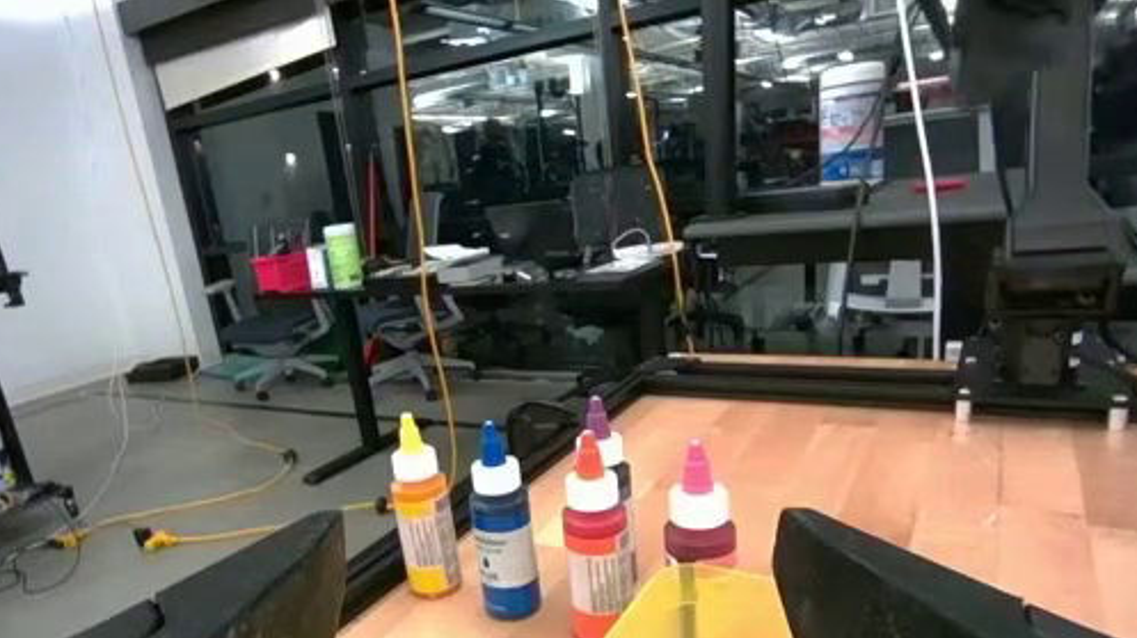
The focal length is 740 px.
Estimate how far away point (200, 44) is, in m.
5.078
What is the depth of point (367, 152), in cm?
465.7
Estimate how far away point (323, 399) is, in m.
4.545
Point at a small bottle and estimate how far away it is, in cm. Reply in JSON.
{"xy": [502, 497], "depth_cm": 43.5}
